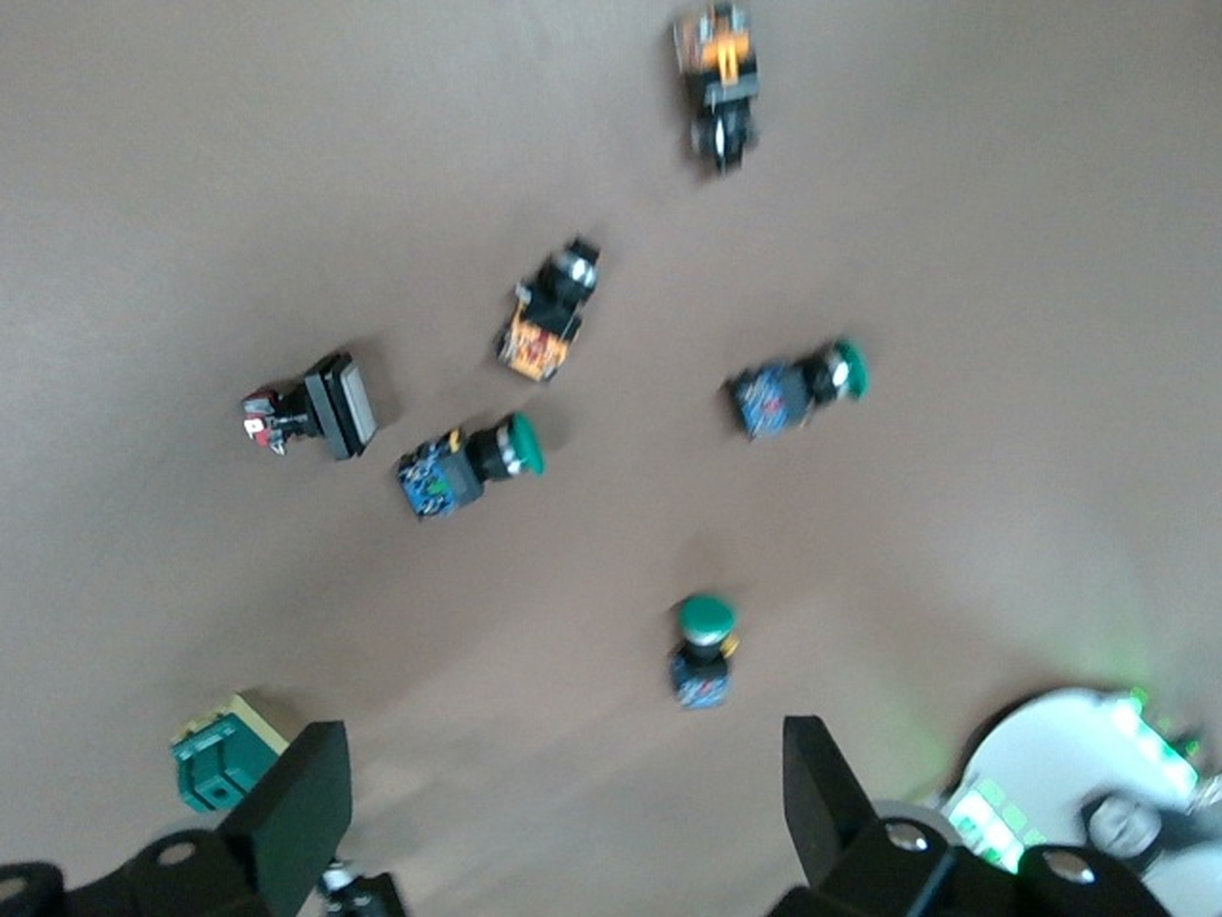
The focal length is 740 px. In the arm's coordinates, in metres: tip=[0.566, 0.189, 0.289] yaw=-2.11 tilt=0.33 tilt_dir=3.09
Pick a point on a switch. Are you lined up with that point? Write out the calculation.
Switch: at (222, 755)
Where the gripper would land: (509, 369)
Error right in the picture ≈ -0.187 m
Error up in the picture ≈ -0.213 m
Picture right, in the arm's axes = (cos(yaw), sin(yaw)) = (cos(-2.11), sin(-2.11)) = (-0.513, -0.858)
Picture up, in the arm's axes = (-sin(yaw), cos(yaw)) = (0.858, -0.513)
Move = error right × picture right + error up × picture up = -0.187 × (-0.513, -0.858) + (-0.213) × (0.858, -0.513) = (-0.087, 0.270) m
Goal = tip + move = (0.566, 0.189) + (-0.087, 0.270) = (0.479, 0.459) m
Distance to move = √((-0.087)² + 0.270²) = 0.284 m
Lined up (within 0.02 m)? 0.284 ≥ 0.02, so no
